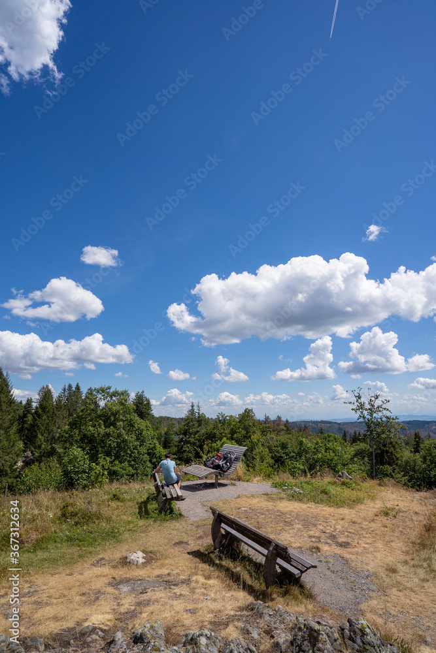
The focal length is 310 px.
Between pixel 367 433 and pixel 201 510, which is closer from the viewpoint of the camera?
pixel 201 510

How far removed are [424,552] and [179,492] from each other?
17.1 ft

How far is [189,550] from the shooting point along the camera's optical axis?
19.7 feet

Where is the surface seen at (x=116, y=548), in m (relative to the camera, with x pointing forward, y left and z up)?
(6.06, 1.96, -4.27)

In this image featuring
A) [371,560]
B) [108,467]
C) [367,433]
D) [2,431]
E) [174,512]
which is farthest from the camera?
[2,431]

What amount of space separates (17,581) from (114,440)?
12.7 metres

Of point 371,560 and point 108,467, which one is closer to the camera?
point 371,560

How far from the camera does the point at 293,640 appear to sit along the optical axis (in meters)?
3.20

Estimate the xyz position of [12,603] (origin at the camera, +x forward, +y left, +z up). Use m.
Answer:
(4.08, 2.66, -3.59)

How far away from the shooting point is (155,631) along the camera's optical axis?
3248 mm

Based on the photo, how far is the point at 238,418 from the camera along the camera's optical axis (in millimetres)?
43938

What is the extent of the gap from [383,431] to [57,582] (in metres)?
23.8

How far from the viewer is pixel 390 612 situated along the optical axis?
4.09 metres

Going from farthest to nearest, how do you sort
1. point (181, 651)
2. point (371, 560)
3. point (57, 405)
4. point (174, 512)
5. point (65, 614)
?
1. point (57, 405)
2. point (174, 512)
3. point (371, 560)
4. point (65, 614)
5. point (181, 651)

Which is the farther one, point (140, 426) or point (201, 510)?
point (140, 426)

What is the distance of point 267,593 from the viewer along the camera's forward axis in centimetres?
446

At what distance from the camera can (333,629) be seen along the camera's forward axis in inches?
130

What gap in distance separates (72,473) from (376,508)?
9714mm

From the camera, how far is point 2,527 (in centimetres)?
638

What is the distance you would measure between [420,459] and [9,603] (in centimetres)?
3119

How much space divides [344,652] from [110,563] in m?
3.95

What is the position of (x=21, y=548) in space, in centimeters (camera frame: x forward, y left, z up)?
(600, 374, -424)

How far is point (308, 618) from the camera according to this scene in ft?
12.3
